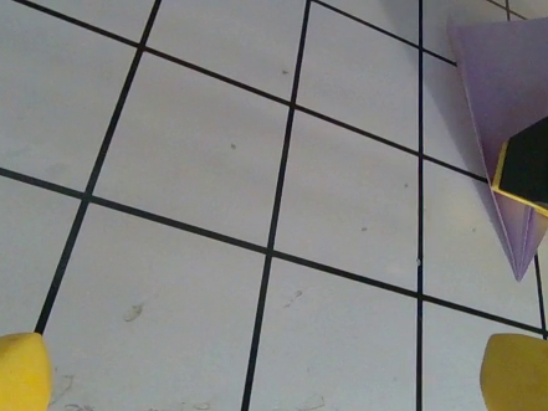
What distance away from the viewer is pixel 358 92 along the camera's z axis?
1.119 ft

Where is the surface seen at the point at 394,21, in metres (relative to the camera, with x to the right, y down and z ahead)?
(0.096, -0.146, 0.385)

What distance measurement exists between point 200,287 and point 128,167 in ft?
0.239

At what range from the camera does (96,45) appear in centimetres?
27.0

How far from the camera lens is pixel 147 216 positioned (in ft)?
0.817

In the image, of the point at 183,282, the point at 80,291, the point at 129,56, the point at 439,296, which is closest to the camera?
the point at 80,291

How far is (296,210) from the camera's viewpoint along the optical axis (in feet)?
0.939

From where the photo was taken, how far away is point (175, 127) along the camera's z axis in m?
0.273

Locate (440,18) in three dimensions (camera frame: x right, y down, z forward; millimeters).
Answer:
(141, -159, 411)

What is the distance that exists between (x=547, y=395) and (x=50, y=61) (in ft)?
0.864

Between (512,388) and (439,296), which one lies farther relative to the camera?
(439,296)

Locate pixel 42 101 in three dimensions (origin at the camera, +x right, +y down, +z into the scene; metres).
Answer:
(-0.119, -0.054, 0.247)

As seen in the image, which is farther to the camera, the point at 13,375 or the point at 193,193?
the point at 193,193

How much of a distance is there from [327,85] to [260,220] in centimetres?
11.5

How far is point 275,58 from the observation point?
32.1 centimetres

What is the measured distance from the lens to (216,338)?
0.242 m

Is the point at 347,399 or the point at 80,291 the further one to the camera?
the point at 347,399

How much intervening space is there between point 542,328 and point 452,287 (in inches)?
2.91

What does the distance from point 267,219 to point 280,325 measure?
58 mm

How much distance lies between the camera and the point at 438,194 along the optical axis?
33.7 cm

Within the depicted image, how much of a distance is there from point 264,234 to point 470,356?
146 mm

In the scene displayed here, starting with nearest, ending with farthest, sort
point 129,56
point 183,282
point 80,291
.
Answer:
point 80,291 → point 183,282 → point 129,56

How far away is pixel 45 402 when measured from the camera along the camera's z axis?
9.4 cm
